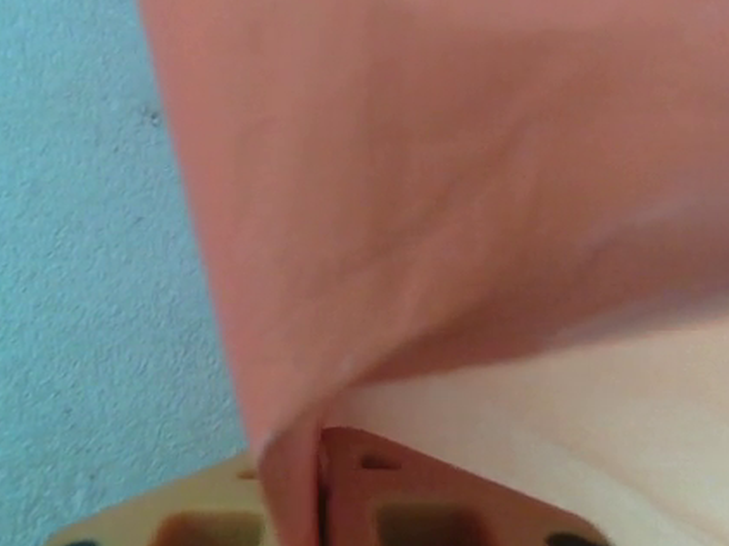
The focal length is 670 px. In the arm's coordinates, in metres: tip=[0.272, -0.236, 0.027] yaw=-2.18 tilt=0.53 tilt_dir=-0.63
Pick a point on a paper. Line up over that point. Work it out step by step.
Paper: pixel (516, 74)
Spot straight below the gripper: (316, 440)
Error right in the picture ≈ 0.032 m
Error up in the picture ≈ 0.058 m
Picture right, in the arm's axes = (cos(yaw), sin(yaw)) = (cos(-2.18), sin(-2.18)) = (-0.572, -0.820)
Picture up, in the arm's axes = (-sin(yaw), cos(yaw)) = (0.820, -0.572)
Move = error right × picture right + error up × picture up = 0.032 × (-0.572, -0.820) + 0.058 × (0.820, -0.572) = (0.029, -0.059) m
Goal = tip + move = (0.272, -0.236) + (0.029, -0.059) = (0.301, -0.295) m
Length of the move = √(0.029² + (-0.059)²) = 0.066 m
Already lined up (within 0.02 m)? 0.066 ≥ 0.02, so no
